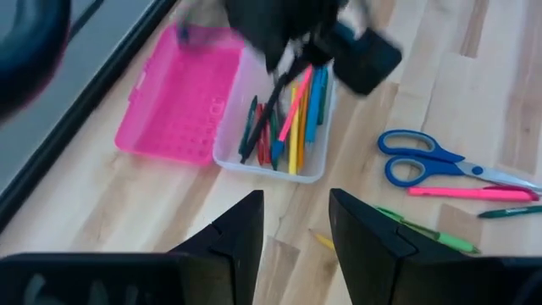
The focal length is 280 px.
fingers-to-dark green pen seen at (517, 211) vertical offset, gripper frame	Down: 0.108 meters.
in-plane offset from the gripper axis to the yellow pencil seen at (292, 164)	Right: 0.013 meters, down: 0.071 meters.
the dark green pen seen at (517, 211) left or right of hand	Right.
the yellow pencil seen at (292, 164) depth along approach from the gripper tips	0.217 meters.
